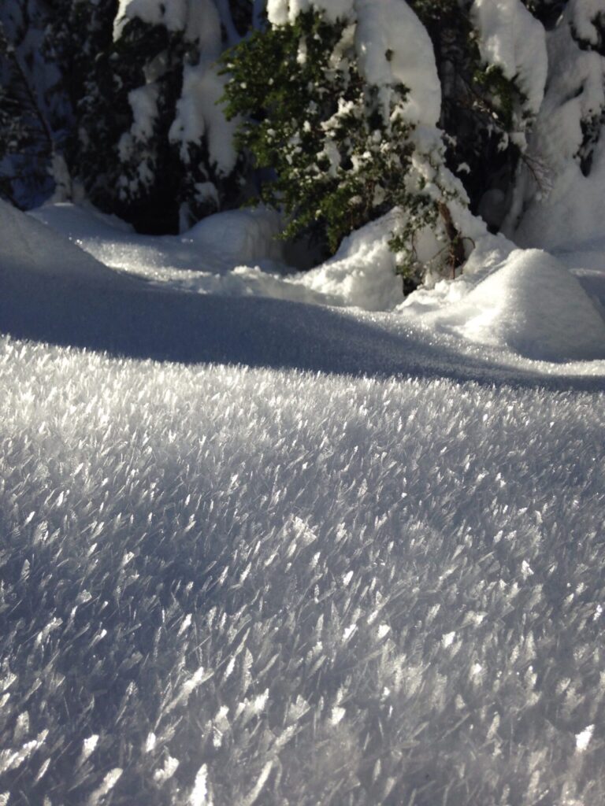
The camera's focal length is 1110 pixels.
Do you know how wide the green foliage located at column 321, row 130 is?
Around 0.73 metres.
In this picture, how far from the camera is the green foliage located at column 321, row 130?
Around 4.94 metres.
